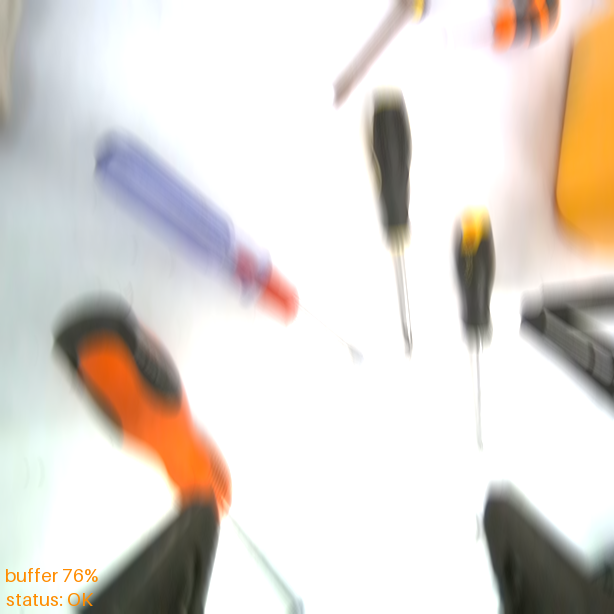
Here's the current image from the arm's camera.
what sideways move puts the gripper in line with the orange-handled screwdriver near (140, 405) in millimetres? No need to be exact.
left: 76 millimetres
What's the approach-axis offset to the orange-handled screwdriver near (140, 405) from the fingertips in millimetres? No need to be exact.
approximately 40 millimetres
